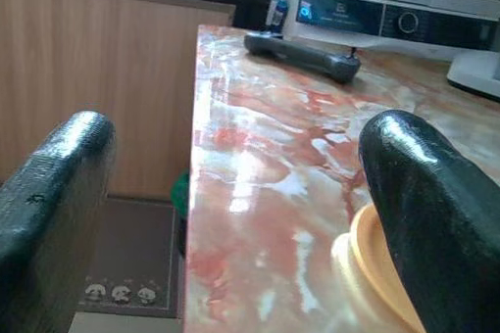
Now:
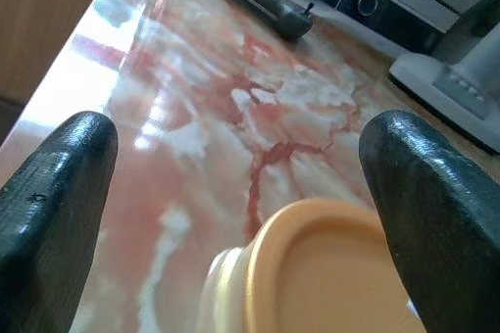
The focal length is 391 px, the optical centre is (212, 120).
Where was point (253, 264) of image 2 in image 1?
[355, 240]
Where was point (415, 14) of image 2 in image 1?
[457, 14]
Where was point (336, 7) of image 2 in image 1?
[380, 34]
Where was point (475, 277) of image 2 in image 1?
on the gripper
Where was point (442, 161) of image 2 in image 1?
on the gripper
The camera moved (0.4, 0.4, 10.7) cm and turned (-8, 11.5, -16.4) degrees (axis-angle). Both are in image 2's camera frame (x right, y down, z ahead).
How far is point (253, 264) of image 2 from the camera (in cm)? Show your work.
In image 1: (355, 240)
Lens distortion: small
Corrected for the turn = (355, 240) rotated by (8, -11.5, 16.4) degrees = (240, 201)
Parallax in y = 201 − 264 = -63 px
Pixels from centre = 201 − 120 = 81 px
Depth = (focal length × move down − pixels from centre × move ahead) / parallax = (391 × 0.4 − 81 × 10.7) / (-63) = (156.4 − 866.7) / (-63) = -710.3 / (-63) = 11.3 cm
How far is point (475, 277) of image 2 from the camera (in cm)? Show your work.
In image 1: it moves with the camera, so can't triangulate
Depth ≈ 6.1 cm
